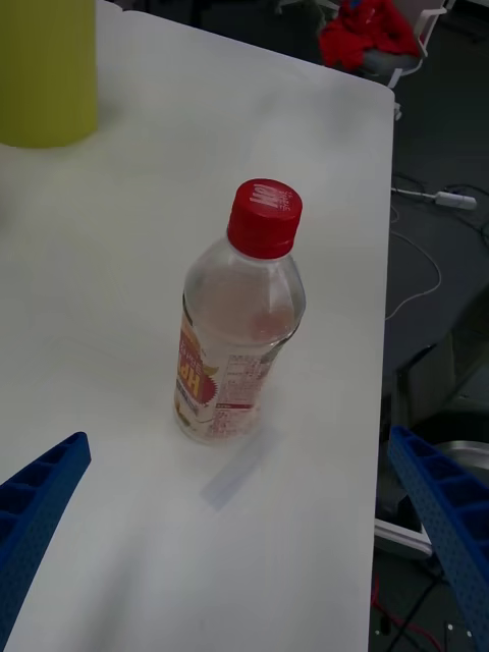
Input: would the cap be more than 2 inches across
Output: No.
